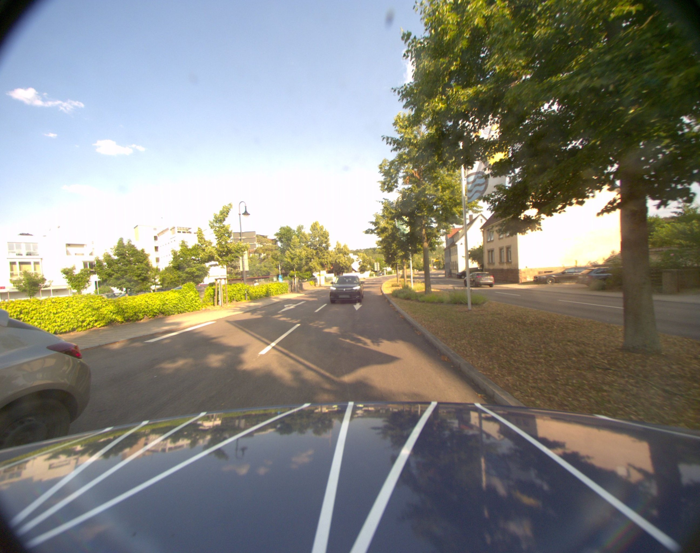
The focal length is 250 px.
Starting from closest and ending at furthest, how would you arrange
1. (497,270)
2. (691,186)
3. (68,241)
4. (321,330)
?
(691,186), (321,330), (497,270), (68,241)

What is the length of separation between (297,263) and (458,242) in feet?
115

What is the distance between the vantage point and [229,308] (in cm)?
1335

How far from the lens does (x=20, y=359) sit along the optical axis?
6.75ft

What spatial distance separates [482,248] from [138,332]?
4145 centimetres

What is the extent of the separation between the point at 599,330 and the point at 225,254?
51.1ft

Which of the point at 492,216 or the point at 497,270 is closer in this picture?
the point at 492,216

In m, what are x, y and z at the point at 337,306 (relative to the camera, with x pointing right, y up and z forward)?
(-0.73, -1.51, 13.43)

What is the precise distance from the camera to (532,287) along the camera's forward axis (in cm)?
2121

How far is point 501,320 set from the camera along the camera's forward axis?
25.1 ft

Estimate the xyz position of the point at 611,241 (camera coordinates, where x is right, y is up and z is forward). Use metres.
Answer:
(24.57, 3.54, 23.19)

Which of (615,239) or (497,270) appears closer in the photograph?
(615,239)

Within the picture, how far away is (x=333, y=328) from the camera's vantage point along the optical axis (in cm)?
787

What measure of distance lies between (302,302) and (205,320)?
7228 mm

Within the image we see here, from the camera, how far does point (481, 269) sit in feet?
124

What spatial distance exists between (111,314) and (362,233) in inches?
451

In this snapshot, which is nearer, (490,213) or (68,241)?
(490,213)

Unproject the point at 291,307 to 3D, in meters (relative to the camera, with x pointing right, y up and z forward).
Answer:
(-3.40, -1.61, 13.95)

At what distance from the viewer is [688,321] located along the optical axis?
724 cm

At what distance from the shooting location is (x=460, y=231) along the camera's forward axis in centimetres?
4913

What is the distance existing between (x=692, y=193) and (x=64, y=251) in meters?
72.9

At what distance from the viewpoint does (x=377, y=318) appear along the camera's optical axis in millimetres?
9468

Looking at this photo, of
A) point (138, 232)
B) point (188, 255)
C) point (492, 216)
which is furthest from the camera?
point (138, 232)
